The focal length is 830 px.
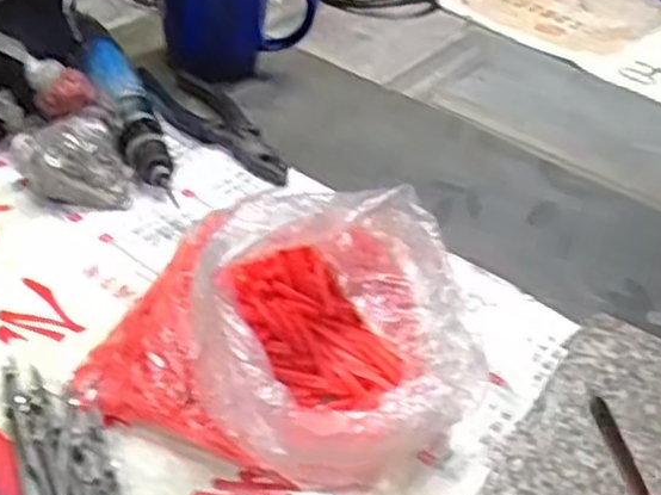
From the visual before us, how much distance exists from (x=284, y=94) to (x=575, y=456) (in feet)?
1.276

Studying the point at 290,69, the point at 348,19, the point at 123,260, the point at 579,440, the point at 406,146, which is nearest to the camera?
the point at 579,440

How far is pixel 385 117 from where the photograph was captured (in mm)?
664

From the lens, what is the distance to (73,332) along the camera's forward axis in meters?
0.459

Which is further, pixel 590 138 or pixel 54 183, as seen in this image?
pixel 590 138

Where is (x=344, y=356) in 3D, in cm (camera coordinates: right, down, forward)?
(0.7, 5.7, 44.0)

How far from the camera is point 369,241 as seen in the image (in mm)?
460

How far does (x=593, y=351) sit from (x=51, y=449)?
279 millimetres

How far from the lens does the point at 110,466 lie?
1.283ft

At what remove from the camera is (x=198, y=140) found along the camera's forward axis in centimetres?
61.0

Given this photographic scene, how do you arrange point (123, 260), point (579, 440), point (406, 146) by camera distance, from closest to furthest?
point (579, 440) → point (123, 260) → point (406, 146)

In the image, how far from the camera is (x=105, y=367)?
1.358 ft

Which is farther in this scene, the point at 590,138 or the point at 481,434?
the point at 590,138

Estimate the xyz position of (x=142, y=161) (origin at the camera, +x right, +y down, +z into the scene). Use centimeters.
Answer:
(-12.6, -5.8, 56.0)

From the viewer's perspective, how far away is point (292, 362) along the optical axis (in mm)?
437

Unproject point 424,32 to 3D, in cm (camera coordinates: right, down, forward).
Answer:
(8.9, -20.3, 78.1)

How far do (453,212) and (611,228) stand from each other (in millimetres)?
110

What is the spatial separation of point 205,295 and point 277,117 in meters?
0.295

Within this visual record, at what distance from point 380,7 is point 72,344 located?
0.514 m

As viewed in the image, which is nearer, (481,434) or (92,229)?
(481,434)

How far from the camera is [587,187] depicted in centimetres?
61.5

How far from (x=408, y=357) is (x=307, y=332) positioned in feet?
0.193

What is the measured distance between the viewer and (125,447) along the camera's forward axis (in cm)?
40.2
